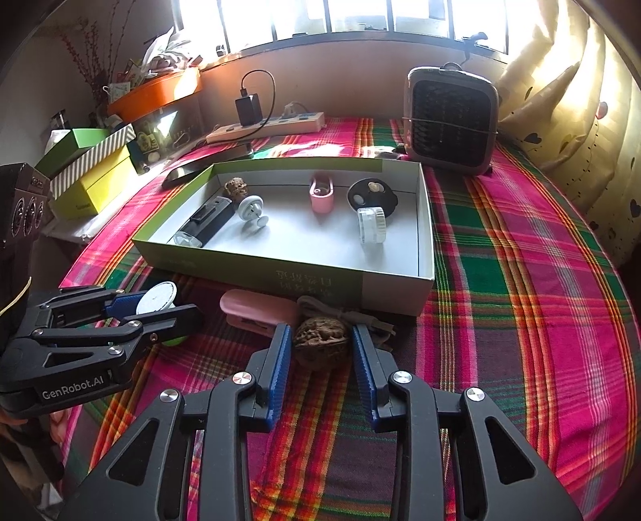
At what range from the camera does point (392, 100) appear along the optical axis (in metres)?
0.45

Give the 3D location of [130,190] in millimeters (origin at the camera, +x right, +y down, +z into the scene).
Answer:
(-403, -167, 397)

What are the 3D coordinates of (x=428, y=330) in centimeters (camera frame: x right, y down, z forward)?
(6.6, 3.7, 13.5)

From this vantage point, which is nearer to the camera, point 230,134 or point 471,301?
point 471,301

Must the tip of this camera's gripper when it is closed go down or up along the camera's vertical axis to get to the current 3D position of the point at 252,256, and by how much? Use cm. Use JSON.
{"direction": "up", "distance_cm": 4.4}

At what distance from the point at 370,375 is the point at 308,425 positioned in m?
0.06

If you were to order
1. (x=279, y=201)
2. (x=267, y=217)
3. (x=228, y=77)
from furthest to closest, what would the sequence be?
(x=228, y=77), (x=279, y=201), (x=267, y=217)

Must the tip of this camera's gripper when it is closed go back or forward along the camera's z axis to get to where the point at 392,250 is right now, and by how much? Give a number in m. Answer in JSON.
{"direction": "forward", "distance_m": 0.050}

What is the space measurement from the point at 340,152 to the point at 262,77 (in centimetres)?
39.0

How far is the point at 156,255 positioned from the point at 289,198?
0.14 m

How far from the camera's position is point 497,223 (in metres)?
0.19

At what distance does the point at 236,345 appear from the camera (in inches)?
5.63

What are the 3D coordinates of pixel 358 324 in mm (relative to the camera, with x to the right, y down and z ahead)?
(20, 27, 119)

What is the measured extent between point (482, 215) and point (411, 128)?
13.4cm

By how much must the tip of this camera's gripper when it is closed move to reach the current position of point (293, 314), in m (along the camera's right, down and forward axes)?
(-0.015, -0.012, 0.005)

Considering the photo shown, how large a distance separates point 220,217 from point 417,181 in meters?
0.19

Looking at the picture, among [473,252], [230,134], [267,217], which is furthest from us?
[230,134]

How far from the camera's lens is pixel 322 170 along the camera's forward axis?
0.24 m

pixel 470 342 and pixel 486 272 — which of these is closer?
pixel 470 342

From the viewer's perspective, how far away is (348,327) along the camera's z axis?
4.88 inches

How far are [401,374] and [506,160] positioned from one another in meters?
0.44

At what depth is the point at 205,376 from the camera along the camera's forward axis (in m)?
0.13

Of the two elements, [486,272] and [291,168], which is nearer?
[486,272]

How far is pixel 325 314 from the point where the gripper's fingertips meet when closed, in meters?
0.01

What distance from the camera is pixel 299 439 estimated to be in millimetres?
102

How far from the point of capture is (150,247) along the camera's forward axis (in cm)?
17.2

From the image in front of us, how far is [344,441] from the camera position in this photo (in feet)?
0.33
